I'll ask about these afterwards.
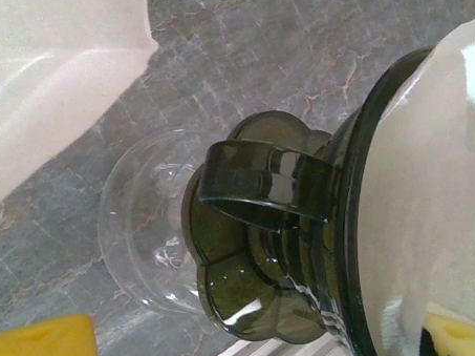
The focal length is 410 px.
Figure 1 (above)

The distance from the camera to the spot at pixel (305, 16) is 33.1 centimetres.
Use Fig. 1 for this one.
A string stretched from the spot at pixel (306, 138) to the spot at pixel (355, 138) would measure 8.9 centimetres.
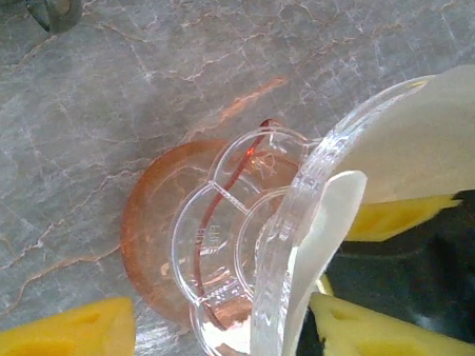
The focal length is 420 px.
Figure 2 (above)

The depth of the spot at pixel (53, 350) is 7.1 centimetres.
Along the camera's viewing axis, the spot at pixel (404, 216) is 10.5 centimetres out.
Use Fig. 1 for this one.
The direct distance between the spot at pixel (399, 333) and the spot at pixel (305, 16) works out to 29.4 centimetres.
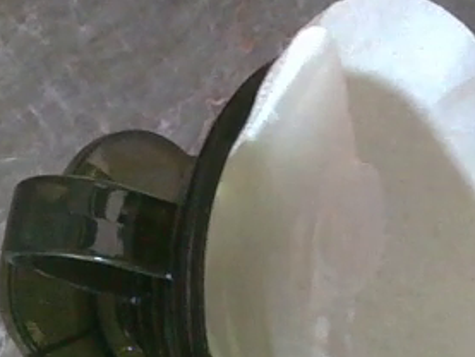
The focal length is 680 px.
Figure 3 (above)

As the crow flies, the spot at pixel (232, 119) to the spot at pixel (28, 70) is 19.2 centimetres.
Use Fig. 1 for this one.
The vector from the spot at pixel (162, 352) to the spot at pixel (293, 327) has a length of 10.9 centimetres.
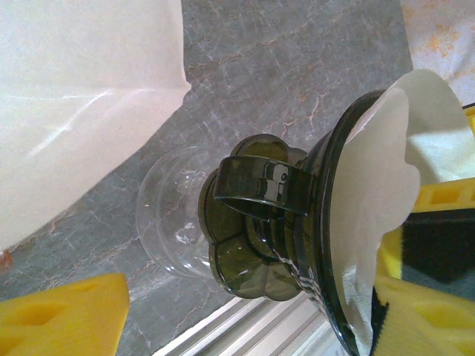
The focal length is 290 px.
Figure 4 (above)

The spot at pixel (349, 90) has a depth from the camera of 40.9 centimetres.
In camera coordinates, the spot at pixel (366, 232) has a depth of 8.1 centimetres.
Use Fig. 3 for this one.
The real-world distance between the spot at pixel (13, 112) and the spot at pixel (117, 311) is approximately 13.1 centimetres.
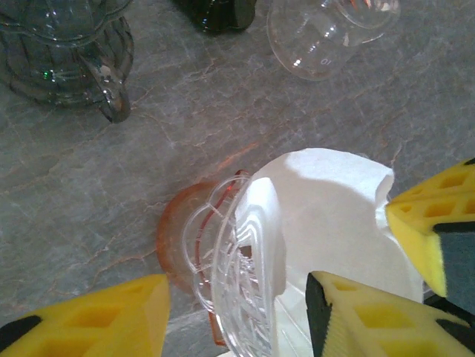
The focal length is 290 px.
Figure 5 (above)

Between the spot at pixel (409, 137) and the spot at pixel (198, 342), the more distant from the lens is the spot at pixel (409, 137).
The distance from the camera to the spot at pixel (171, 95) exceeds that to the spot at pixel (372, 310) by 21.2 centimetres.
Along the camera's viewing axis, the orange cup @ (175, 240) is 26.8 centimetres out.
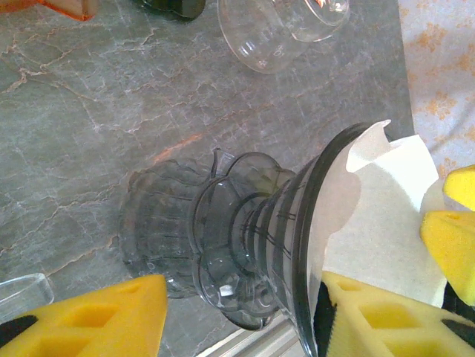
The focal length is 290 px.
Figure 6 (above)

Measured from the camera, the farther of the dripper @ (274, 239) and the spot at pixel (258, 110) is the spot at pixel (258, 110).
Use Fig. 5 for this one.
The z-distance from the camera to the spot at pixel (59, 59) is 19.0 centimetres.
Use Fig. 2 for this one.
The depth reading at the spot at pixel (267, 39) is 26.5 centimetres.
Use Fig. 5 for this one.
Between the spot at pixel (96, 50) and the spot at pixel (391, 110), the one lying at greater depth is the spot at pixel (391, 110).
